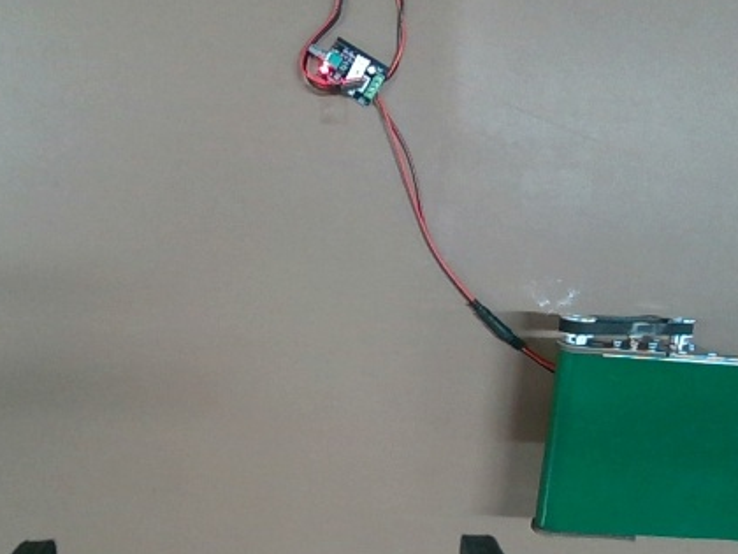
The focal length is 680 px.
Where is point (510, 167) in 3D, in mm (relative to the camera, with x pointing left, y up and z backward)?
(-117, 91, -584)

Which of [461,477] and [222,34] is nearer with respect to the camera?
[222,34]

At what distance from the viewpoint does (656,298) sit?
0.61 meters

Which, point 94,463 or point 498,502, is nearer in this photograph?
point 94,463

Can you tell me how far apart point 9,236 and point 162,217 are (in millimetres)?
129

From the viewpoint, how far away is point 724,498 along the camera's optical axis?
0.57m

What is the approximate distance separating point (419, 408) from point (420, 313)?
8.5 centimetres

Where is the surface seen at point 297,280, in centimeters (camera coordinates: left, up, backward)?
(6.1, -0.3, -57.6)

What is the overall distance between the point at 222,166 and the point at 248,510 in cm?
30.4

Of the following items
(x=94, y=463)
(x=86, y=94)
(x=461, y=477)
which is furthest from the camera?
(x=461, y=477)

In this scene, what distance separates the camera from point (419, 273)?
587 millimetres

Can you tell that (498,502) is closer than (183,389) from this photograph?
No

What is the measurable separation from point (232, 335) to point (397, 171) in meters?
0.20

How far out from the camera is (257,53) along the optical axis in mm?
547

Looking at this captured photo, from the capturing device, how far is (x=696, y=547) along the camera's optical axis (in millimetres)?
653

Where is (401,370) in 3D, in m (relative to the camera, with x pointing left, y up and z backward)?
(-0.027, -0.081, -0.597)

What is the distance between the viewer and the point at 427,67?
56.5 cm

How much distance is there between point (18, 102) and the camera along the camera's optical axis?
529 millimetres

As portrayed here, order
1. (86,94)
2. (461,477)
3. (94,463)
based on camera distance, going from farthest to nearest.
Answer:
(461,477) → (94,463) → (86,94)

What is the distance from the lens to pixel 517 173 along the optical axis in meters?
0.58

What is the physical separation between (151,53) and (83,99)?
0.07 metres

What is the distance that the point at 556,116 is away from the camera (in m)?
0.58

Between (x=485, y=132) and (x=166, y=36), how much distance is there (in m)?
0.27
